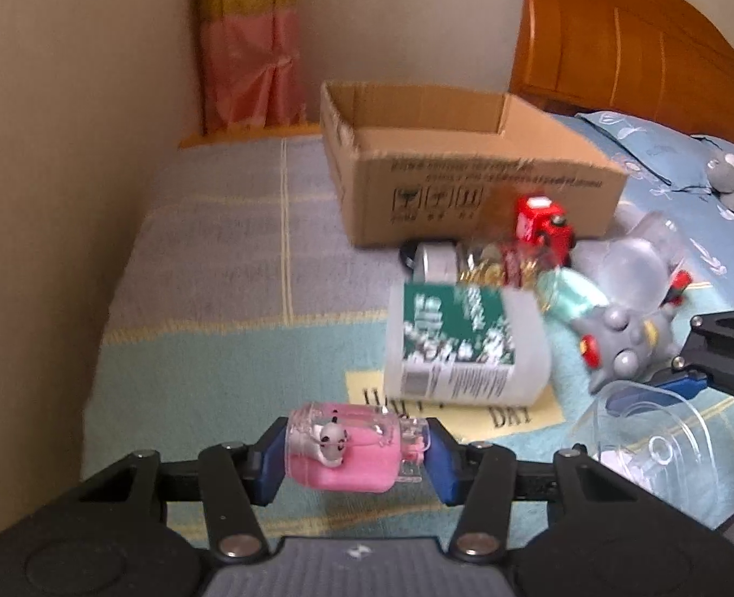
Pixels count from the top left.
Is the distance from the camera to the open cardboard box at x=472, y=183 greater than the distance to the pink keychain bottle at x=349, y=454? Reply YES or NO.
YES
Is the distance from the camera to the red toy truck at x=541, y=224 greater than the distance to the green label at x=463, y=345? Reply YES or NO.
YES
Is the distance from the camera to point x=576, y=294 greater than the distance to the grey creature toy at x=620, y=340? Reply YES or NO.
YES
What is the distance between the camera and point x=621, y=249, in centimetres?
22.9 centimetres or so.
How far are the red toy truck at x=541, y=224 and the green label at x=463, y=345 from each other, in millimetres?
Best guess: 144 millimetres.
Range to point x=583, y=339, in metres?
That's 0.224 metres.
